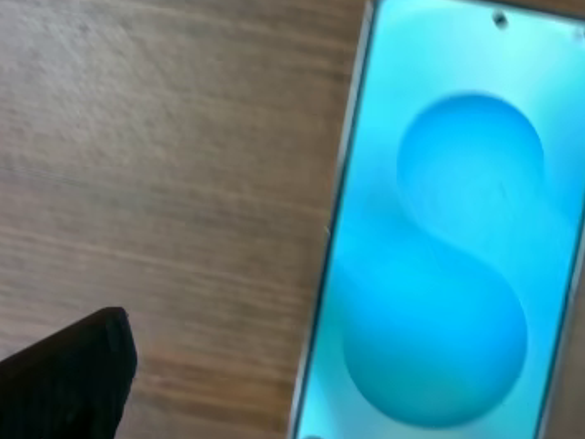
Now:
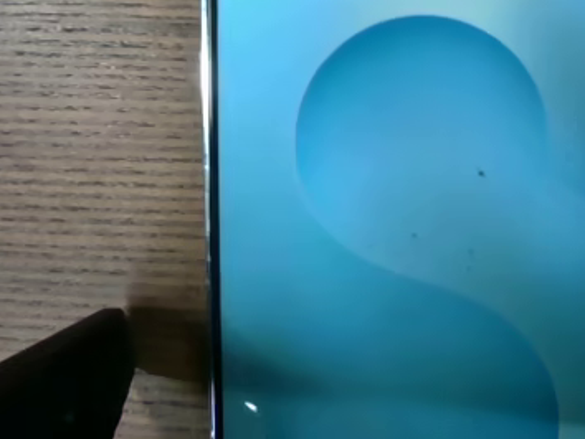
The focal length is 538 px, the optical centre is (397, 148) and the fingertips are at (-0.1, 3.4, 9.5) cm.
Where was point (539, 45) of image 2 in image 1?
[545, 120]
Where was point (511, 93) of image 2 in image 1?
[524, 145]
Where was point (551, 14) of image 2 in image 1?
[554, 104]
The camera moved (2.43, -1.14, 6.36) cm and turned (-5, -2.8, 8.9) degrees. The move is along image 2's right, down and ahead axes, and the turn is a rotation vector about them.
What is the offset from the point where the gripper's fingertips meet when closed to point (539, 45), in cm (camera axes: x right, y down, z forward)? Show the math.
In image 1: (545, 120)
Lens distortion: small
With the camera's turn undone = (545, 120) rotated by (5, 2.8, -8.9) degrees = (565, 47)
Parallax in x = 565 - 539 = 26 px
Pixels from centre = 565 - 397 = 168 px
Depth = (focal length × move right - pixels from centre × move ahead) / parallax = (538 × 2.43 - 168 × 6.36) / 26 = (1307.34 - 1068.48) / 26 = 238.86 / 26 = 9.2 cm
Right of the camera = (x - centre x) × depth / focal length = (539 - 397) × 9.2 / 538 = 2.4 cm
Down from the camera = (y - centre y) × depth / focal length = (45 - 148) × 9.2 / 538 = -1.8 cm
Offset = (right, down, depth) - fingertips = (2.4, -1.8, 9.2) - (-0.1, 3.4, 9.5) = (2.5, -5.2, -0.3) cm
Would the fingertips close on that exact spot? no
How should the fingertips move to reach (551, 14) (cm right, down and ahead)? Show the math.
In image 1: (554, 104)
Lens distortion: small
With the camera's turn undone = (554, 104) rotated by (5, 2.8, -8.9) degrees = (572, 29)
Parallax in x = 572 - 551 = 21 px
Pixels from centre = 572 - 397 = 175 px
Depth = (focal length × move right - pixels from centre × move ahead) / parallax = (538 × 2.43 - 175 × 6.36) / 21 = (1307.34 - 1113) / 21 = 194.34 / 21 = 9.3 cm
Right of the camera = (x - centre x) × depth / focal length = (551 - 397) × 9.3 / 538 = 2.7 cm
Down from the camera = (y - centre y) × depth / focal length = (14 - 148) × 9.3 / 538 = -2.3 cm
Offset = (right, down, depth) - fingertips = (2.7, -2.3, 9.3) - (-0.1, 3.4, 9.5) = (2.8, -5.7, -0.2) cm
Would the fingertips close on that exact spot? no
